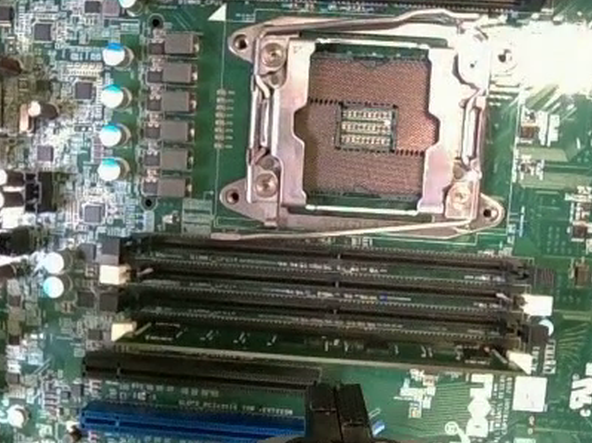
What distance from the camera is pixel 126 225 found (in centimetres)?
22.1

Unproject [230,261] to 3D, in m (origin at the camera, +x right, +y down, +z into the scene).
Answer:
(-0.024, 0.015, 0.218)

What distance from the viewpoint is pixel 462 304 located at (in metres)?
0.21

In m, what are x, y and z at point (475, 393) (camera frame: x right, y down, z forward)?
(0.067, 0.065, 0.217)

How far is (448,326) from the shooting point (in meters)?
0.21

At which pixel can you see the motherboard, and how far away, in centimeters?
(589, 166), 20.8 centimeters

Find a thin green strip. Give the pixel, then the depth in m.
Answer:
[307,348], 0.208 m

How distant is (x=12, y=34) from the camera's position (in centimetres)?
21.8

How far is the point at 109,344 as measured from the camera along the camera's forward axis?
225 mm

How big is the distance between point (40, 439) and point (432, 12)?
220 millimetres

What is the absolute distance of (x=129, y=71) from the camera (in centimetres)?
21.6

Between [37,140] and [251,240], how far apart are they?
0.296ft

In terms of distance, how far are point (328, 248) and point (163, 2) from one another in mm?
108

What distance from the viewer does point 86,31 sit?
216 millimetres

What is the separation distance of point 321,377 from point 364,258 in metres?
0.05

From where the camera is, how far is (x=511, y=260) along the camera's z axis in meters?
0.21
